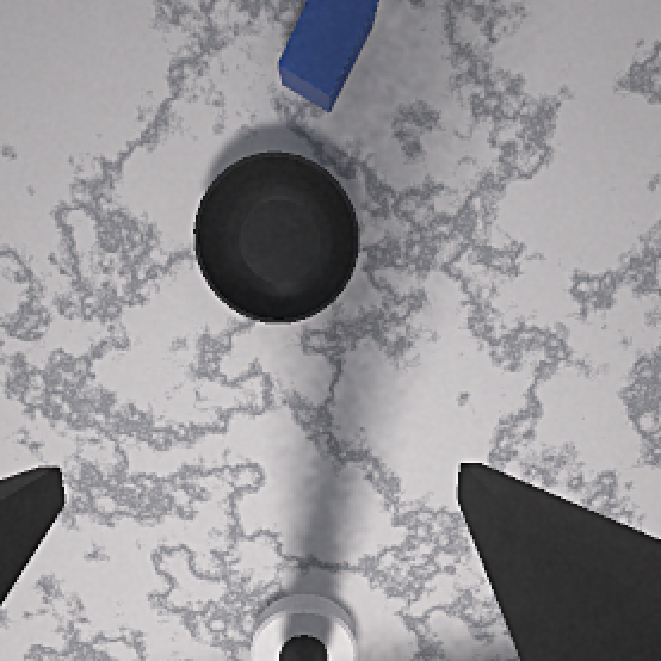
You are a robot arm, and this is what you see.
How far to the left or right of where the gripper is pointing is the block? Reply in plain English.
Relative to the jaws, the side-to-side position of the block is 2.2 cm right.

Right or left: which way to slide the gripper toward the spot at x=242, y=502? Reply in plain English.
Relative to the end effector, the spot at x=242, y=502 falls on the left.

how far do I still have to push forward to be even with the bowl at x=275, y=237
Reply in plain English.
Along the gripper's pointing direction, the bowl lies ahead of the fingertips by 28.3 cm.

